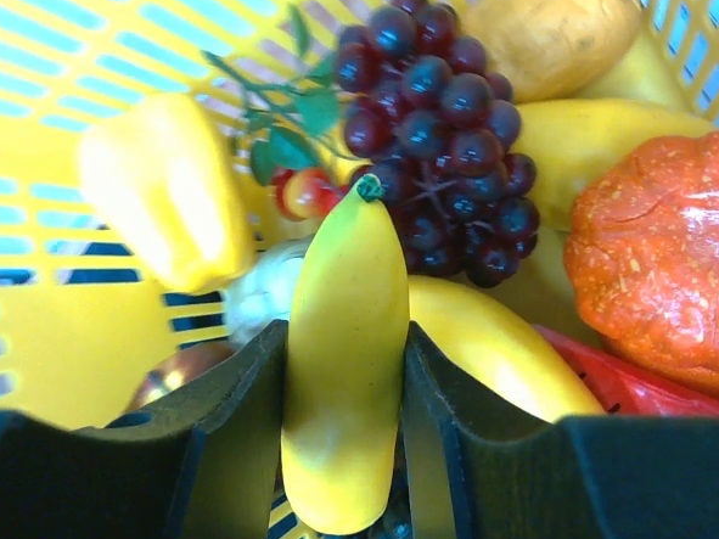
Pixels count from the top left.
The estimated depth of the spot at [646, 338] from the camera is 15 cm.
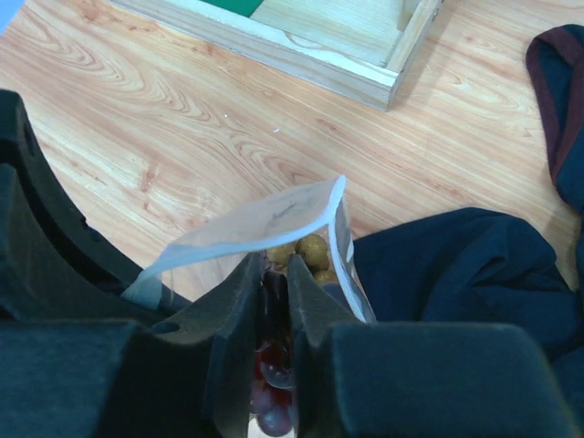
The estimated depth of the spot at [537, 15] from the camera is 38 cm.
